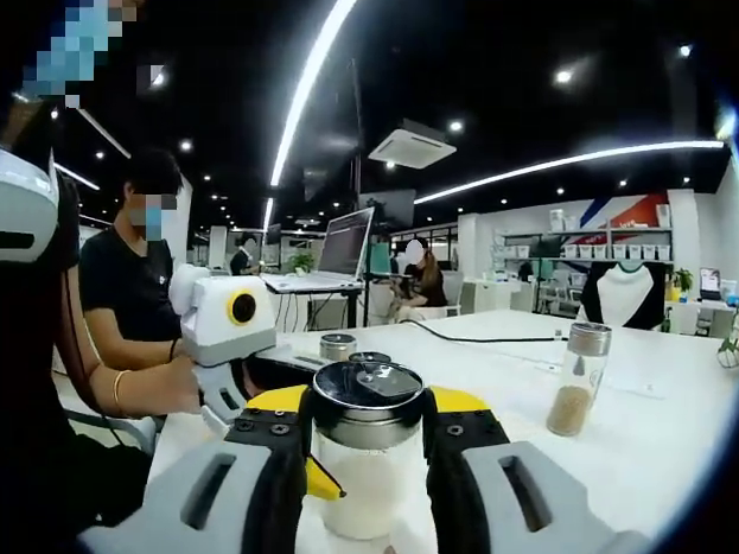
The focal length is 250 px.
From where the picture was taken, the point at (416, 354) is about 0.497 m away.
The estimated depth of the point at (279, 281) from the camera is 0.776 m.
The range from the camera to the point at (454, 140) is 3.219 m.
